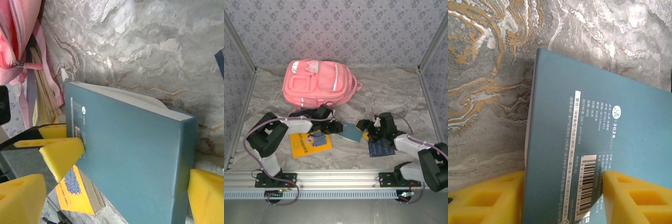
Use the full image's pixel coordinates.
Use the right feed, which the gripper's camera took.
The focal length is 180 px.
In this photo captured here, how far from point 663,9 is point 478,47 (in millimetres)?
151

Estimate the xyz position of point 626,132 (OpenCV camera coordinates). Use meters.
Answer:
(0.037, 0.011, 0.100)

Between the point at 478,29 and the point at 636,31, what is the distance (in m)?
0.11

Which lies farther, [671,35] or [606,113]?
[671,35]

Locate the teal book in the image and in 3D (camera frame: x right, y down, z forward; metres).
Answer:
(607, 135), at (0.024, 0.012, 0.091)

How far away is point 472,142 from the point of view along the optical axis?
0.08 meters

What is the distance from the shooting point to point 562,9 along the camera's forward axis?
0.09 m

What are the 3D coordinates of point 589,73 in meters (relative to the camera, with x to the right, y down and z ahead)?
(0.013, -0.017, 0.081)

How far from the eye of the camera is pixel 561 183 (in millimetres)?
78

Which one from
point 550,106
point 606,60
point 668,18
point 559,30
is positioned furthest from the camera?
point 668,18

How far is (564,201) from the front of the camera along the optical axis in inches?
3.13

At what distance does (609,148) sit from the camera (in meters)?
0.09

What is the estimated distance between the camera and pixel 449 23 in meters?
0.07

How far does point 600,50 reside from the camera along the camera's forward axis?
0.11 metres

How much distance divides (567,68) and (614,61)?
2.34 inches

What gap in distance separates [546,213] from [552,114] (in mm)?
41

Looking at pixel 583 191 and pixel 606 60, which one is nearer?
pixel 583 191

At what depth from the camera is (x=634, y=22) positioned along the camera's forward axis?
127 millimetres
